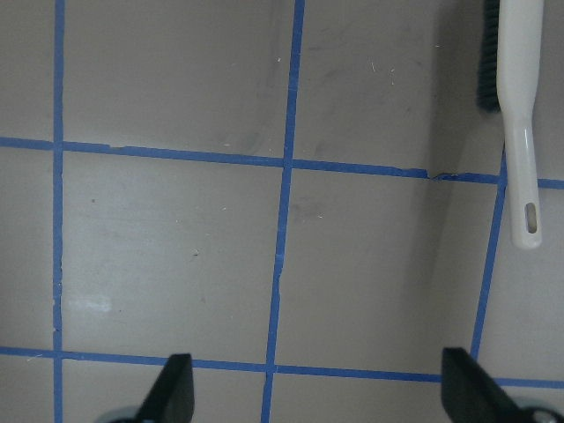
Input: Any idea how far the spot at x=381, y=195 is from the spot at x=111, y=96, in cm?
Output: 30.3 centimeters.
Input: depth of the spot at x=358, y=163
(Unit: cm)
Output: 44.1 centimeters.
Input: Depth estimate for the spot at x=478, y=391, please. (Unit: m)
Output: 0.117 meters.
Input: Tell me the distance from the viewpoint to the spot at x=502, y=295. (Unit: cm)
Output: 46.9 centimeters.
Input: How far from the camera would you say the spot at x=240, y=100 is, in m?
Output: 0.427 meters.
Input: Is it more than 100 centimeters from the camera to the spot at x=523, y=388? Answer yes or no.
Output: No.
